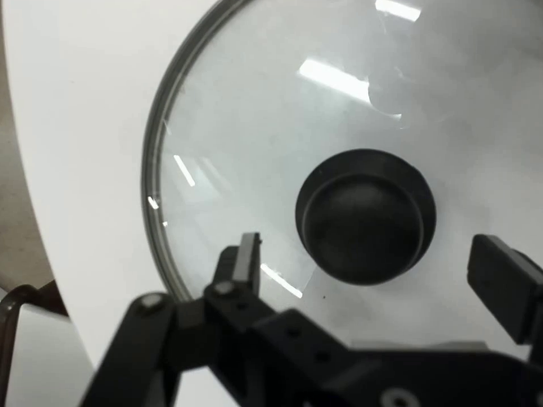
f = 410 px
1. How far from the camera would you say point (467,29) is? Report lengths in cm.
18.4 cm
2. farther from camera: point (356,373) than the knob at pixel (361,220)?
no
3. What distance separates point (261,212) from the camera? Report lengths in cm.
23.2 cm
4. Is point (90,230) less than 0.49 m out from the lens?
yes
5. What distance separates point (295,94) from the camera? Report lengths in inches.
8.4 in
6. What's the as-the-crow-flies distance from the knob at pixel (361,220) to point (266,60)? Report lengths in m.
0.103 m
